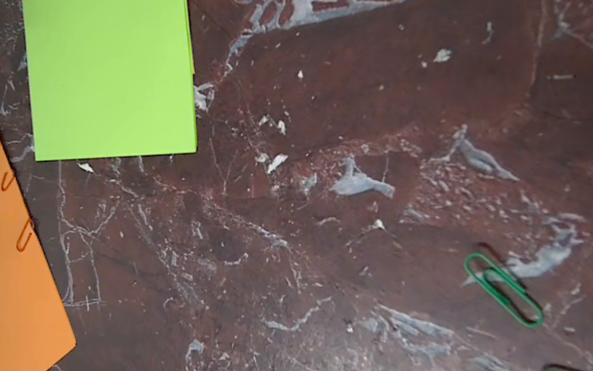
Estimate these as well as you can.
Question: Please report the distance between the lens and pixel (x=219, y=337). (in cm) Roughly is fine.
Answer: 25 centimeters or so.

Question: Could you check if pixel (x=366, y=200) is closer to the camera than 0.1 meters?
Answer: Nope

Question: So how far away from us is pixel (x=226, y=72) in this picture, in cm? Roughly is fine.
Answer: The depth is 23 centimeters.

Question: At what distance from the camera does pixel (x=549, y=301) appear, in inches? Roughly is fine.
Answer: It's roughly 6 inches from the lens.

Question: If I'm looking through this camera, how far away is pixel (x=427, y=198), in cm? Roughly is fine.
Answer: Depth: 18 centimeters.

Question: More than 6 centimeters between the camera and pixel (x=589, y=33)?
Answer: Yep

